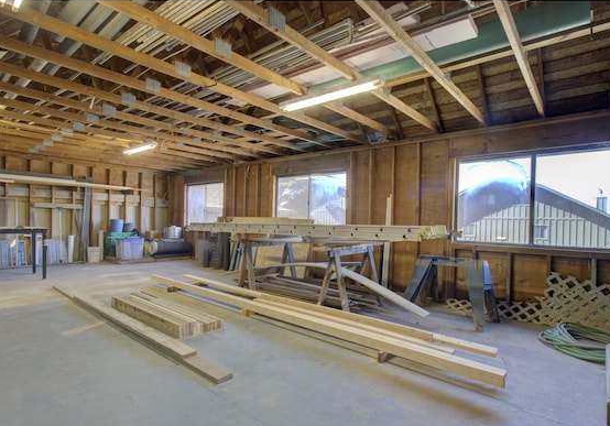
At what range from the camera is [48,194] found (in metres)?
8.50

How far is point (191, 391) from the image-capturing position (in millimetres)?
2347

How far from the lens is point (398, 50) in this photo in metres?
3.14

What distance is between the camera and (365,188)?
20.8ft

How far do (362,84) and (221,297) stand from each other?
10.8 ft

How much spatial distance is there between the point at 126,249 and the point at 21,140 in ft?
11.1

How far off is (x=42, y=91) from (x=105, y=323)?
9.87 ft

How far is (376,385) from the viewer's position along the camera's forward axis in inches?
98.6

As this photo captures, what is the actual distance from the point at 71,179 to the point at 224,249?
446cm

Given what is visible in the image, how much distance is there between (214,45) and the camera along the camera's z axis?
2.90m

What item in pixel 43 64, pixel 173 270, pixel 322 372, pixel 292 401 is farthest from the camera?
pixel 173 270

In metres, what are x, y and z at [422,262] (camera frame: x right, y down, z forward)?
(1.71, 0.73, 4.87)

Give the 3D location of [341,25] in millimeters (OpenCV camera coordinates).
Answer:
(312, -1593, 2845)

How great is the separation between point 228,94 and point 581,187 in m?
4.67

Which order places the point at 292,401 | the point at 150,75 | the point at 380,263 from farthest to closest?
the point at 380,263 > the point at 150,75 > the point at 292,401

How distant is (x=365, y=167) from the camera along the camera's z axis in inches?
250

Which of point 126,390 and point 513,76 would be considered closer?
point 126,390

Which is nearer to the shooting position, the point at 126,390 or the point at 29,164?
the point at 126,390

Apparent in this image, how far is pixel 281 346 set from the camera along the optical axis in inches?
127

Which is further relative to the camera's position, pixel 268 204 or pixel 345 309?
pixel 268 204

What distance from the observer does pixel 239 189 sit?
8.70 metres

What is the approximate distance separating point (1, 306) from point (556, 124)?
25.6 feet

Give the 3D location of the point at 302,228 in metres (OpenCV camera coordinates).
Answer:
(-0.04, 0.20, 4.24)
